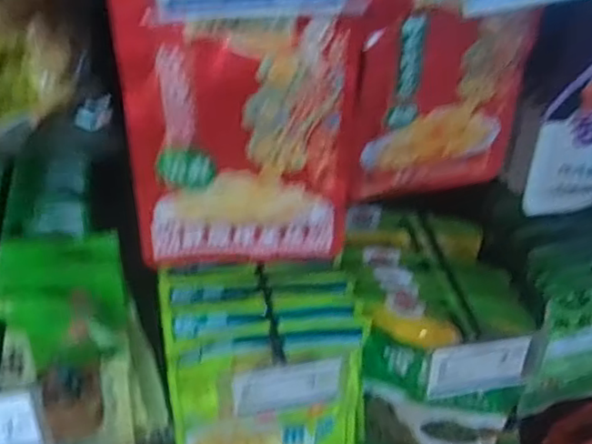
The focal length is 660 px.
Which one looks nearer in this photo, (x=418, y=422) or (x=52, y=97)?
(x=52, y=97)

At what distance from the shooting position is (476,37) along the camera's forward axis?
1.224 ft

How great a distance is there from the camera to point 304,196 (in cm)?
36.5

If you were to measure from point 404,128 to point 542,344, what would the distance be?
244mm

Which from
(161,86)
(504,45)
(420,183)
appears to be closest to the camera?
(161,86)

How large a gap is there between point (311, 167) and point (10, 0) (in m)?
0.176

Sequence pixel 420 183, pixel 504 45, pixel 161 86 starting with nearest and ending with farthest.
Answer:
1. pixel 161 86
2. pixel 504 45
3. pixel 420 183

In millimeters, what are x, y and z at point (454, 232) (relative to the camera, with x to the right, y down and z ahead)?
(135, 9, 552)

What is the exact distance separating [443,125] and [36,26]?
0.234 m

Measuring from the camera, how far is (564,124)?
0.429m

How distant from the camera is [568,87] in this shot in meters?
0.414

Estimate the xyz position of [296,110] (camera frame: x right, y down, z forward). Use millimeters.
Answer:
(1, -55, 338)

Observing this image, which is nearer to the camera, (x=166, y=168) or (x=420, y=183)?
(x=166, y=168)

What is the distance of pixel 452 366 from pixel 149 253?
19.5cm

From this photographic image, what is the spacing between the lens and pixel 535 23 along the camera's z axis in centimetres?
38.3

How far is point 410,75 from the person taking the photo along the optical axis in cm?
37.3

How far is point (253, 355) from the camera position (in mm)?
449

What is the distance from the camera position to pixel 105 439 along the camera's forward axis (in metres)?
0.537

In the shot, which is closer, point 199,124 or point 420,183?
point 199,124

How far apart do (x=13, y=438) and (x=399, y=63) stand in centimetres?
29.7

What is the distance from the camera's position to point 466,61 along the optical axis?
0.382 metres

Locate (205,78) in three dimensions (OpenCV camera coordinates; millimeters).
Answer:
(-42, -67, 327)

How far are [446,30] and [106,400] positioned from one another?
36.6 centimetres
